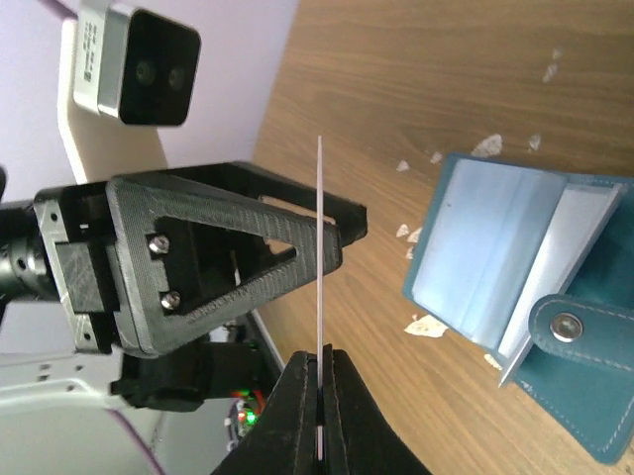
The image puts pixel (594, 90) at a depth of 19.1 cm.
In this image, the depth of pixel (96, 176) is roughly 15.8 cm.
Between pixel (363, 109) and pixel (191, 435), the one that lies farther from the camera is pixel (191, 435).
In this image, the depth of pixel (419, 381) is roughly 25.8 cm.
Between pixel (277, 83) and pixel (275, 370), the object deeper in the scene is pixel (277, 83).
